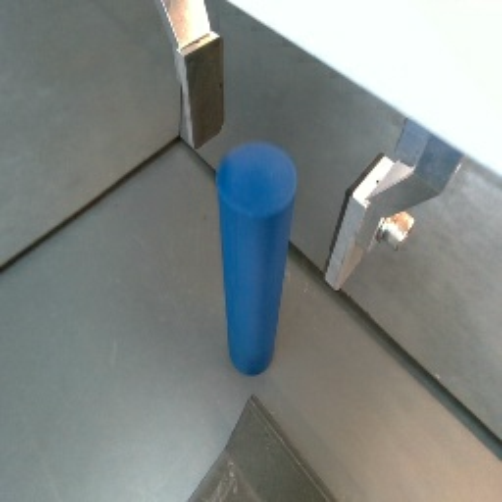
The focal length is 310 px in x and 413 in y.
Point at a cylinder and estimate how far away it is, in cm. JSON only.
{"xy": [257, 181], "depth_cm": 15.2}
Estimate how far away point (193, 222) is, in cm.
34.2
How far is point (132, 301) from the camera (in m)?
0.295
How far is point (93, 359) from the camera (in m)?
0.267
